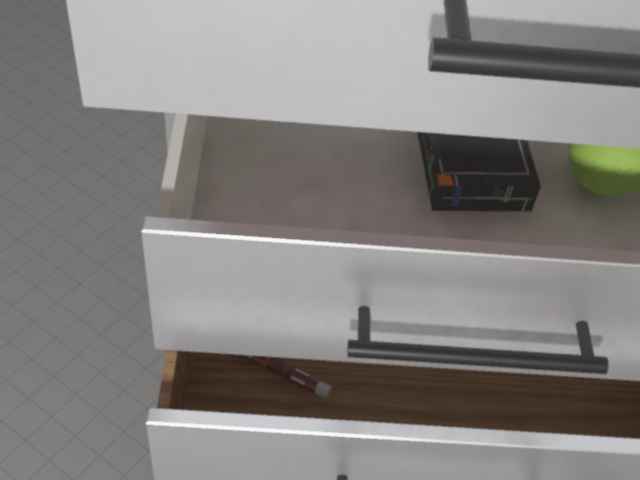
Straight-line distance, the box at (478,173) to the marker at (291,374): 22.6 centimeters.
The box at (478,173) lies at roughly 70.1 centimeters from the camera.
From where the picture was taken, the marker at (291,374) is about 75.8 centimeters away.
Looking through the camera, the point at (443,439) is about 60.5 centimeters away.
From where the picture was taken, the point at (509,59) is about 29.0 centimeters away.
